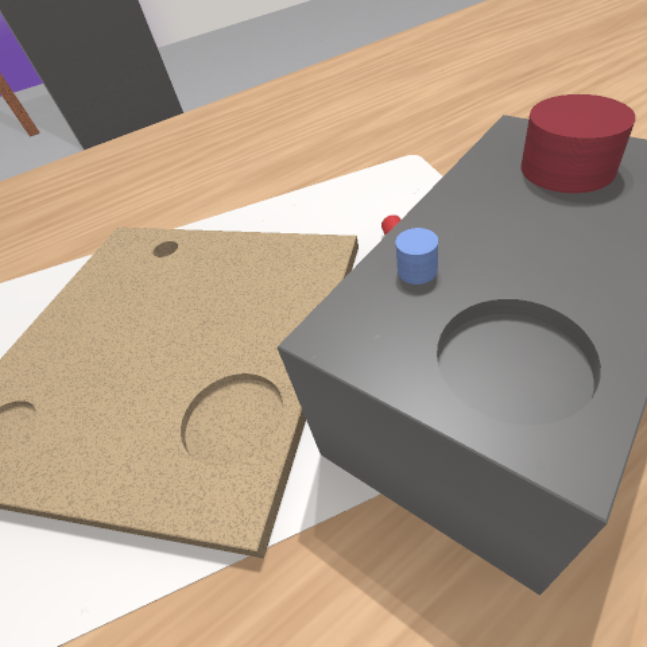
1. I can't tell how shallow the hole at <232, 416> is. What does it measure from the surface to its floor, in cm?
0.5
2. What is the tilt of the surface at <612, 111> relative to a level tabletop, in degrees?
0
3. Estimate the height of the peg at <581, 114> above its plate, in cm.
2.3
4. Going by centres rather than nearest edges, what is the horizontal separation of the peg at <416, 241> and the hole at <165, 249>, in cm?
19.9
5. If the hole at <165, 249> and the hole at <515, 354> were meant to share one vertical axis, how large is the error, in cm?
24.5
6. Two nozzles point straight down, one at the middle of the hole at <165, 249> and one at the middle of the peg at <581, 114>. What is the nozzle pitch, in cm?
23.9
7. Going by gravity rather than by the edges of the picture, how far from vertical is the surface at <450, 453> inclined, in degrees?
0
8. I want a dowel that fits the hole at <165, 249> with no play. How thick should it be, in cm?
1.7
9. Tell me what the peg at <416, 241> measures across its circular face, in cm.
1.4
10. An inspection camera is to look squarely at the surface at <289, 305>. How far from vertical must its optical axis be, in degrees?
0
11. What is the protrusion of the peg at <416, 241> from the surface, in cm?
1.3
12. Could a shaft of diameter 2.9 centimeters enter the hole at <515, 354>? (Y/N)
Y
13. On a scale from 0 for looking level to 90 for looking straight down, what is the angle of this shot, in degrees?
47
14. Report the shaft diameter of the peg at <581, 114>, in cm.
3.9
